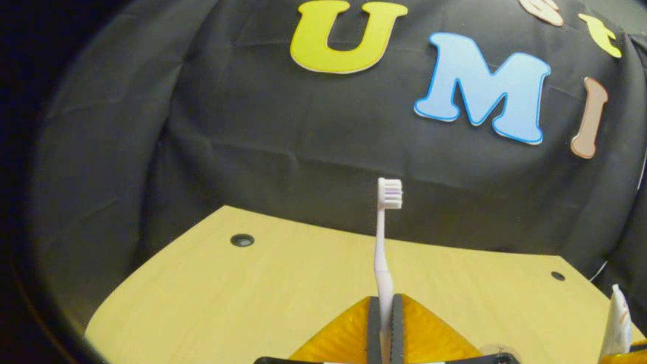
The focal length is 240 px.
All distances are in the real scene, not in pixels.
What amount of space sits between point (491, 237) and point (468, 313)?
37.6 centimetres

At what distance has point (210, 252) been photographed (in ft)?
1.470

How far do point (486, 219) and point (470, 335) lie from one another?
16.80 inches

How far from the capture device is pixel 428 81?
504mm

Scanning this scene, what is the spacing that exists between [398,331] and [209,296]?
35.4 cm

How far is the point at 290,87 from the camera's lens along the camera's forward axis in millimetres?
581

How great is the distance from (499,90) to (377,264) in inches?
24.48

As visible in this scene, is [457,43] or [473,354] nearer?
[473,354]

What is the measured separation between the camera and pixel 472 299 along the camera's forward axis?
1.151 feet

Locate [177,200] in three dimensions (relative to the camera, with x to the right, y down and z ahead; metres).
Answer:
(-0.543, 0.061, 0.749)

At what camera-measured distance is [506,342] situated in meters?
0.215

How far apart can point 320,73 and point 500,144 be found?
1.728ft

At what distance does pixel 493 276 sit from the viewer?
0.424 m

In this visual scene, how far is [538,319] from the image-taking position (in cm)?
24.4

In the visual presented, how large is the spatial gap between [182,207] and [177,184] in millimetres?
99

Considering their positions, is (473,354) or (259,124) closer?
(473,354)

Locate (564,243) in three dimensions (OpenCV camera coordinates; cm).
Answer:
(77.0, 21.9, 44.4)

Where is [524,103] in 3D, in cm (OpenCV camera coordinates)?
(52.6, -26.8, 44.3)

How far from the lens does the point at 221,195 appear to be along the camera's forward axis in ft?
2.337

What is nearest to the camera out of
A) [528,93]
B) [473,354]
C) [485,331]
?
[473,354]

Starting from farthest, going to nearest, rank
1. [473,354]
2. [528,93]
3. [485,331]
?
1. [528,93]
2. [485,331]
3. [473,354]

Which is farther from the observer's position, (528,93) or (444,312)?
(528,93)

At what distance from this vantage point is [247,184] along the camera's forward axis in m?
0.685
